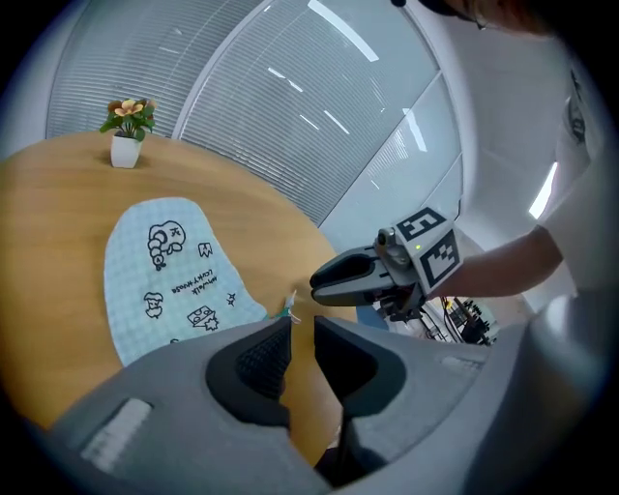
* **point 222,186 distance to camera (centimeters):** 37.5
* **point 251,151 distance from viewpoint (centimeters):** 66.3
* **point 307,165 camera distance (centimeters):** 82.3
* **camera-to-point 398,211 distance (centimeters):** 142.7
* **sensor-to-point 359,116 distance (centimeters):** 69.4
